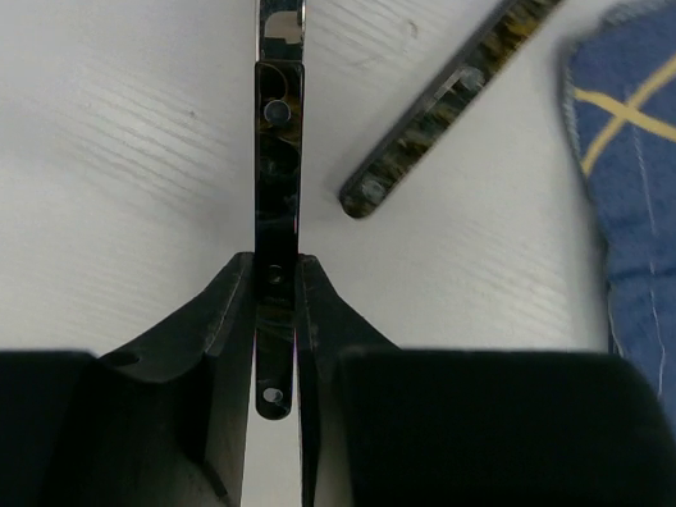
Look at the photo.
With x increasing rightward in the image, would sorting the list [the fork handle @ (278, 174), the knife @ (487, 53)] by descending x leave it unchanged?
No.

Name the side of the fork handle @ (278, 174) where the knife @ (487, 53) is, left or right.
Right.

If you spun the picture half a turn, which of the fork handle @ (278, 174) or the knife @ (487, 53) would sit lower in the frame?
The knife.

